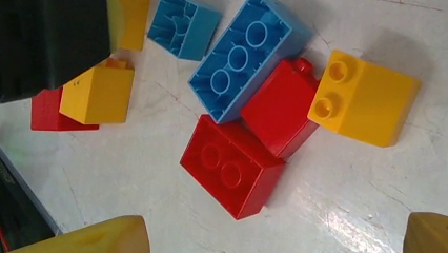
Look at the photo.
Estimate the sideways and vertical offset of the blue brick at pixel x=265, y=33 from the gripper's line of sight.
Shift it 4mm left and 2mm up.
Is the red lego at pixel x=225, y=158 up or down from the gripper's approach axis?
The gripper should go down.
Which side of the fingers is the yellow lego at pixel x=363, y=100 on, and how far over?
36mm right, roughly.
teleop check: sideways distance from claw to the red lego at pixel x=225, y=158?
Around 24mm left.
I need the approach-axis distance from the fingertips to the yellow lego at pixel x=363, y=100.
79mm along the approach axis.
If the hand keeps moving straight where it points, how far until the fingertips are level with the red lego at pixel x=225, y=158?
103mm from the fingertips.
